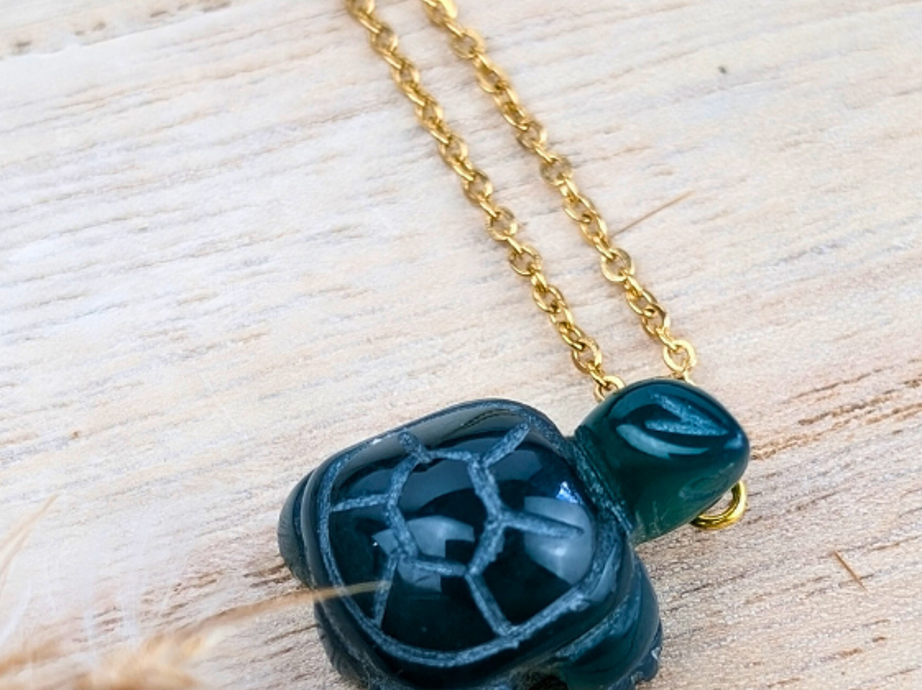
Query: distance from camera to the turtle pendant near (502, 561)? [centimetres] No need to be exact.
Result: Somewhere near 8 cm.
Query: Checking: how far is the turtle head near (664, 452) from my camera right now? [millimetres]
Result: That's 87 mm.
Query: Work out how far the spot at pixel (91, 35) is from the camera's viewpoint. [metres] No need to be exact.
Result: 0.10 m, roughly.
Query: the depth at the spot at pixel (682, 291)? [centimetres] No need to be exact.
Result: The depth is 10 cm.
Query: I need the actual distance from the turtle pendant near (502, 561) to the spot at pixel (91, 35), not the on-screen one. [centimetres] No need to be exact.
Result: About 4 cm apart.
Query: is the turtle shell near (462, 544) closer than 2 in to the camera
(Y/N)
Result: N
